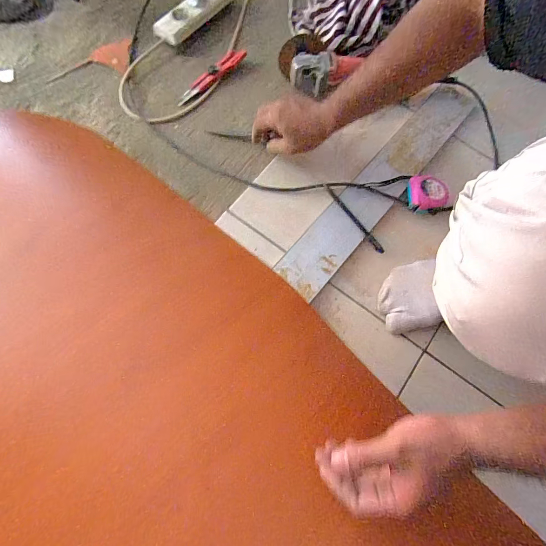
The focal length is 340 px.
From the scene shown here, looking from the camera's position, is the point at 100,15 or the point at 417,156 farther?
the point at 100,15

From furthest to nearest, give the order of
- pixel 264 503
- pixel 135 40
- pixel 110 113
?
pixel 135 40 > pixel 110 113 > pixel 264 503

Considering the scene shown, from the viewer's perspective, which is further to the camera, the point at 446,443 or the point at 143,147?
the point at 143,147

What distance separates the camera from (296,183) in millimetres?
594

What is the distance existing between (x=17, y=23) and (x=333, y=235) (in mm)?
790

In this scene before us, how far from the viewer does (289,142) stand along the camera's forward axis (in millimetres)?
534

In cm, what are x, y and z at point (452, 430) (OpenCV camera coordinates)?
(16.2, 14.3, 29.6)

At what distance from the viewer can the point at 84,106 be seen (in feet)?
2.17

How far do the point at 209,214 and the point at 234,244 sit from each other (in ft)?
0.27

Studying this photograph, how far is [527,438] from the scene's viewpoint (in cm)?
27.7

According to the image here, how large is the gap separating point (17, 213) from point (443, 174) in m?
0.68

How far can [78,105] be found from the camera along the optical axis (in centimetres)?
66.1

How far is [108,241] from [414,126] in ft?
1.89

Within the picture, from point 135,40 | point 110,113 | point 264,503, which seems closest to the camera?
point 264,503

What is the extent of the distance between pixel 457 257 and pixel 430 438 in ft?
0.57

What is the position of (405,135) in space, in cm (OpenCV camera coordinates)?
(24.9, -25.7, 62.8)

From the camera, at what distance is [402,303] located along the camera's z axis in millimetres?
518

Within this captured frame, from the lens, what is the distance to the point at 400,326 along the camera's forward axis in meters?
0.51

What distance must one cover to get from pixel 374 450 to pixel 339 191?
419mm

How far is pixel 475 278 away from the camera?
200 millimetres

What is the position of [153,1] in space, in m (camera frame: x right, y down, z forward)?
(-0.258, -0.590, 0.757)

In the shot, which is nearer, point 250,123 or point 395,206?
point 395,206

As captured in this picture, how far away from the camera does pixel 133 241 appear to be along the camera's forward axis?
1.768 feet
